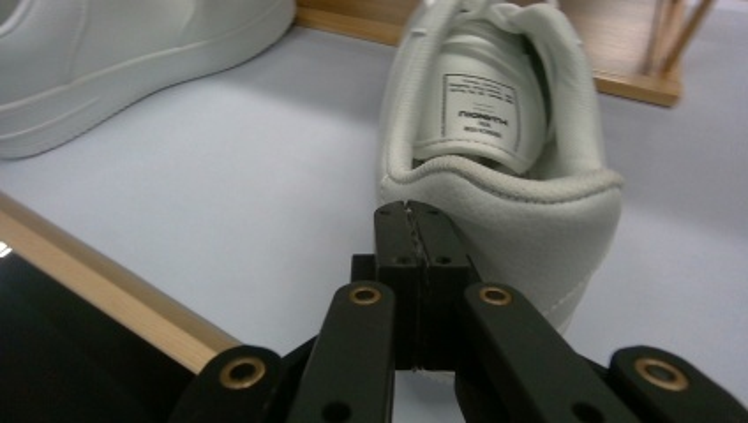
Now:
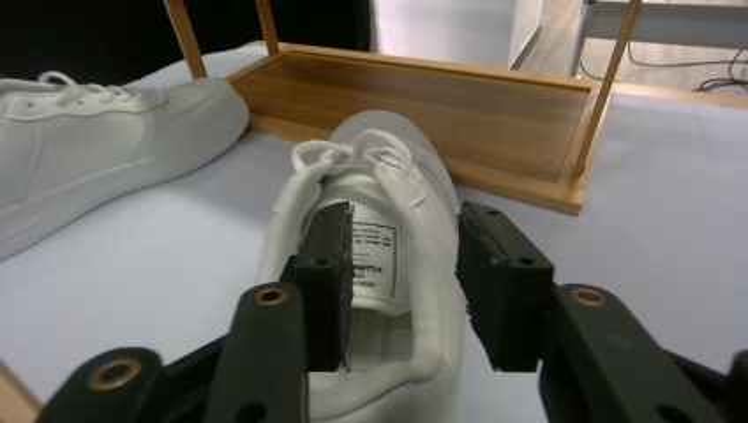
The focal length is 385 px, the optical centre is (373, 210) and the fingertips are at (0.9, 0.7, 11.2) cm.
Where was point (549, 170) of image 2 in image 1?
[634, 64]
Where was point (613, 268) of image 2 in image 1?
[717, 156]
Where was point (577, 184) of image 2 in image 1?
[670, 77]
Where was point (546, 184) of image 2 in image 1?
[634, 76]
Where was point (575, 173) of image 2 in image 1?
[668, 66]
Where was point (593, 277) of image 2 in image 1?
[699, 164]
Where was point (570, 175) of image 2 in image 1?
[662, 68]
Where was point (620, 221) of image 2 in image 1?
[717, 113]
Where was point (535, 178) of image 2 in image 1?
[621, 71]
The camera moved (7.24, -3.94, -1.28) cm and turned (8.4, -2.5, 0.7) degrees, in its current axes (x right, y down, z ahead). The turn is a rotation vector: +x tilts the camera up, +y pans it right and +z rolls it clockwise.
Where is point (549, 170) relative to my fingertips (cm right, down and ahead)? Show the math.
Same point in image 1: (634, 64)
Lens distortion: small
Without the rotation = (634, 64) rotated by (-8.4, 2.5, -0.7) degrees = (645, 119)
Disparity in x = 645 - 549 = 96 px
Pixels from centre = 645 - 373 = 272 px
Depth = (focal length × move right - pixels from centre × move ahead) / disparity = (385 × 7.24 - 272 × (-1.28)) / 96 = (2787.4 - (-348.16)) / 96 = 3135.56 / 96 = 32.7 cm
Right of the camera ≈ 15.1 cm
Down from the camera ≈ -3.5 cm
Offset = (right, down, depth) - fingertips = (15.1, -3.5, 32.7) - (0.9, 0.7, 11.2) = (14.2, -4.2, 21.5) cm
Between the fingers? no
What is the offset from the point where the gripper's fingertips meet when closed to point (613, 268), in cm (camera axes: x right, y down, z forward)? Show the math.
Same point in image 1: (717, 156)
Lens distortion: small
Without the rotation = (717, 156) rotated by (-8.4, 2.5, -0.7) degrees = (744, 207)
Disparity in x = 744 - 613 = 131 px
Pixels from centre = 744 - 373 = 371 px
Depth = (focal length × move right - pixels from centre × move ahead) / disparity = (385 × 7.24 - 371 × (-1.28)) / 131 = (2787.4 - (-474.88)) / 131 = 3262.28 / 131 = 24.9 cm
Right of the camera ≈ 15.7 cm
Down from the camera ≈ 3.8 cm
Offset = (right, down, depth) - fingertips = (15.7, 3.8, 24.9) - (0.9, 0.7, 11.2) = (14.8, 3.1, 13.7) cm
Between the fingers? no
